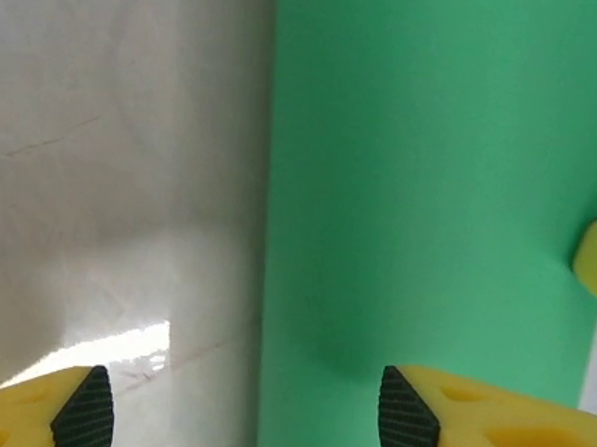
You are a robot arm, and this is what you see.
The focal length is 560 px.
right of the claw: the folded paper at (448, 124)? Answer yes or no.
Yes.

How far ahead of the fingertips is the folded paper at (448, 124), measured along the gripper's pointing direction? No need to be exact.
About 3 centimeters.

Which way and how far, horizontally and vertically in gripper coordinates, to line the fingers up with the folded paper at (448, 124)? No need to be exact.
Right: 4 centimeters; up: 4 centimeters.

